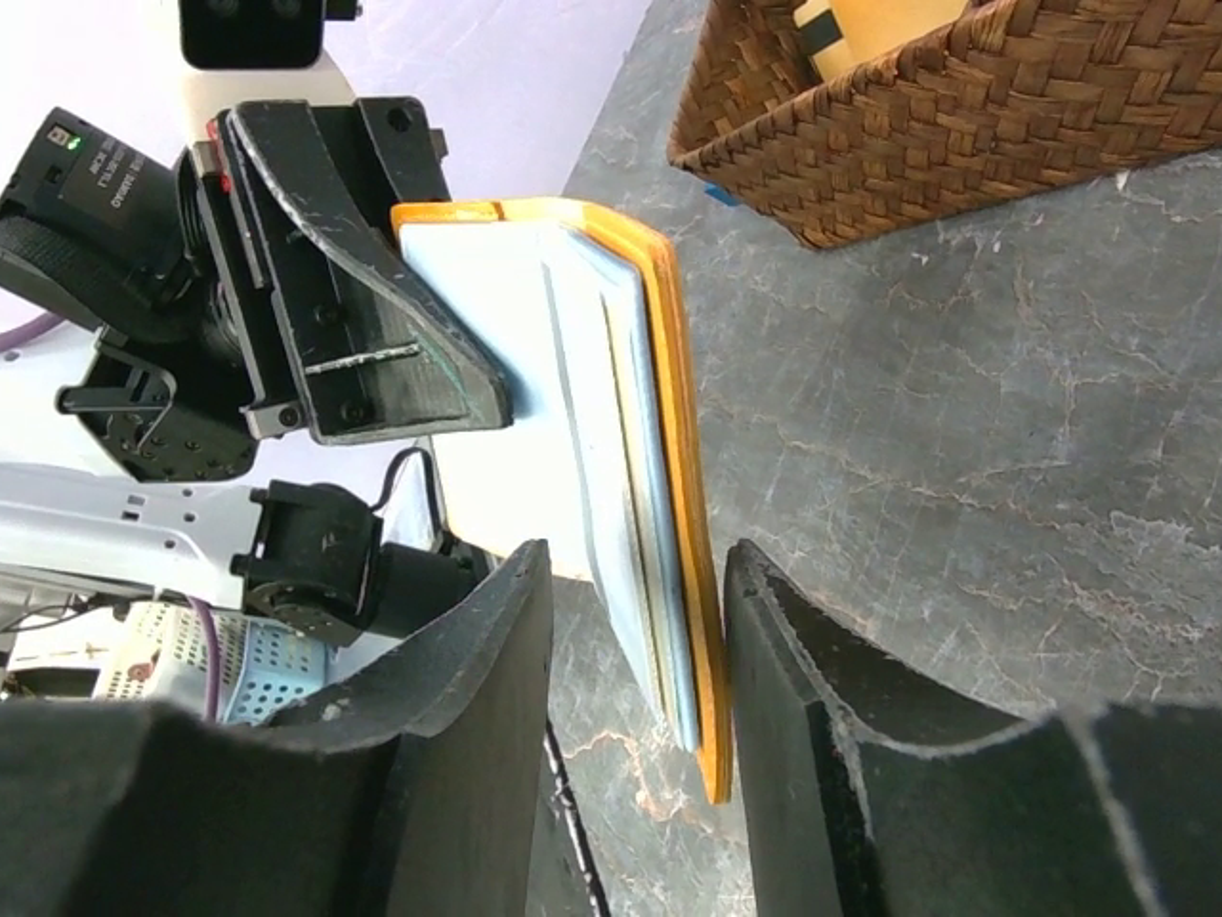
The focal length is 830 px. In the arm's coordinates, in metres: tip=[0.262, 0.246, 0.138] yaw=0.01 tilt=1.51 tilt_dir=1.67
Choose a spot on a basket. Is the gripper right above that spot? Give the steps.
Basket: pixel (1053, 94)
Spot straight below the gripper: (638, 553)
Error right in the picture ≈ 0.068 m
Error up in the picture ≈ 0.129 m
Picture right, in the arm's axes = (cos(yaw), sin(yaw)) = (cos(0.01), sin(0.01)) = (1.000, 0.010)
Picture up, in the arm's axes = (-sin(yaw), cos(yaw)) = (-0.010, 1.000)
Move = error right * picture right + error up * picture up = 0.068 * (1.000, 0.010) + 0.129 * (-0.010, 1.000) = (0.067, 0.130) m
Goal = tip + move = (0.262, 0.246) + (0.067, 0.130) = (0.329, 0.376) m
Length of the move = sqrt(0.067^2 + 0.130^2) = 0.146 m
Lined up (within 0.02 m)? 0.146 >= 0.02, so no
